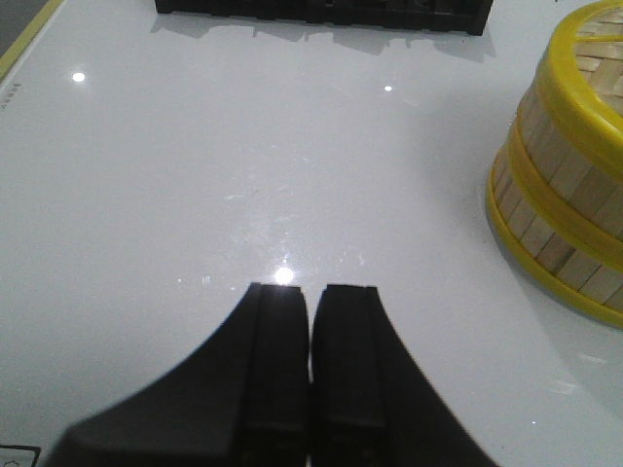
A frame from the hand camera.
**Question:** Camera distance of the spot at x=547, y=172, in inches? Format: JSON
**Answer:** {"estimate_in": 12.8}

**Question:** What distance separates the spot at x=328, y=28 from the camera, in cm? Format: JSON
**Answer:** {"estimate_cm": 58.8}

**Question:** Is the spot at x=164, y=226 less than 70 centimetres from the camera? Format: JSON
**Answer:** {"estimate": true}

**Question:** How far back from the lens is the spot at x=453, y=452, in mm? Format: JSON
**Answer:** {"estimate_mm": 65}

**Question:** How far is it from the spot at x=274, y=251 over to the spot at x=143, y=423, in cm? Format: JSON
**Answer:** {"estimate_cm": 31.5}

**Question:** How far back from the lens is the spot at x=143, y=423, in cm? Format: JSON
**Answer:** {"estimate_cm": 6.4}

